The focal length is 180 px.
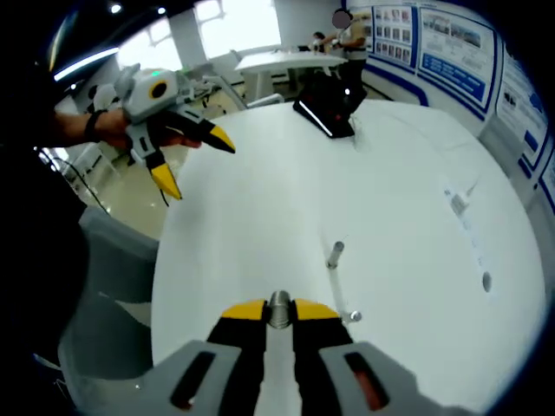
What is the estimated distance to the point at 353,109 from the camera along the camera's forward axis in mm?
334

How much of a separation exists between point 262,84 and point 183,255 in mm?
1876

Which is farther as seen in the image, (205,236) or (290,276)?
(205,236)

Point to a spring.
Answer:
(277, 307)

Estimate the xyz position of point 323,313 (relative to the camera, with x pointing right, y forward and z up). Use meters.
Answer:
(0.022, 0.082, -0.051)

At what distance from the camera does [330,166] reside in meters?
0.335

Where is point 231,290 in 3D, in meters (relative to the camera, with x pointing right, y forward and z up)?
(-0.067, 0.225, -0.103)

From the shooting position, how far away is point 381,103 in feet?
1.682

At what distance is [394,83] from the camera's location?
74.28 inches

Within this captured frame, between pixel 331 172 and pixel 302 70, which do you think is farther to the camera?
pixel 302 70

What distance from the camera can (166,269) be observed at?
250 millimetres

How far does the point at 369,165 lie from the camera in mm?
327

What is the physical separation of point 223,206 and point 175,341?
0.239 metres

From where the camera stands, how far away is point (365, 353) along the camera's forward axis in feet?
0.154

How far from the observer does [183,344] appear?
18.0 centimetres

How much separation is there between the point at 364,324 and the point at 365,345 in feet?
0.553

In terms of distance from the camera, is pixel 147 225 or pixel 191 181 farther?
pixel 147 225

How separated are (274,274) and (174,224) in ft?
0.691
